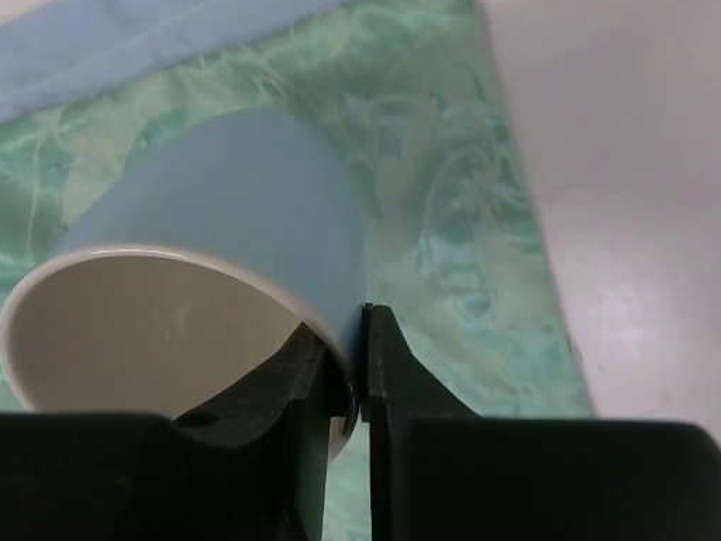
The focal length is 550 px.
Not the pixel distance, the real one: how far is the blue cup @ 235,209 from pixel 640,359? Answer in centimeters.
Close to 23.0 centimeters.

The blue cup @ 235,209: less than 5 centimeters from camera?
No

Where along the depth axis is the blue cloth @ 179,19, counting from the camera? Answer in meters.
The blue cloth @ 179,19 sits about 0.237 meters away.

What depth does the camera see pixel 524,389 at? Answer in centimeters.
The camera is 27.8 centimeters from pixel 524,389.

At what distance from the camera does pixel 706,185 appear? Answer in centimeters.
It's 23.7 centimeters away.

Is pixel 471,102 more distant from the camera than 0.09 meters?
Yes

